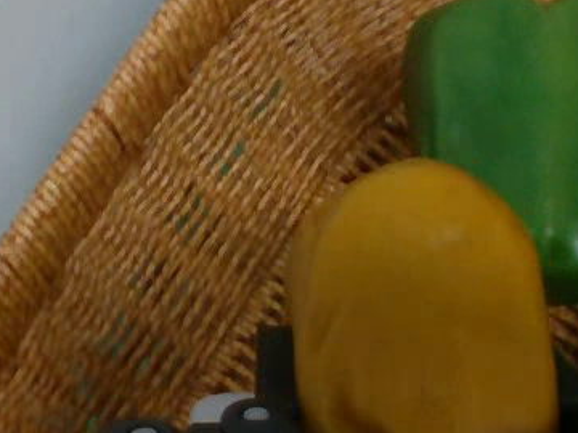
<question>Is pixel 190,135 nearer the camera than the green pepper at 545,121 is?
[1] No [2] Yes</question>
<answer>1</answer>
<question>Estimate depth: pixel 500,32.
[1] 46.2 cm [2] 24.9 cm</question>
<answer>2</answer>
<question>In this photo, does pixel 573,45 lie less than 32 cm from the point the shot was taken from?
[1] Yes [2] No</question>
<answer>1</answer>
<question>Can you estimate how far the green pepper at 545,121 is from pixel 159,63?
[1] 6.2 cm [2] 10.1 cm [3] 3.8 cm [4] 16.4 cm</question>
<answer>2</answer>
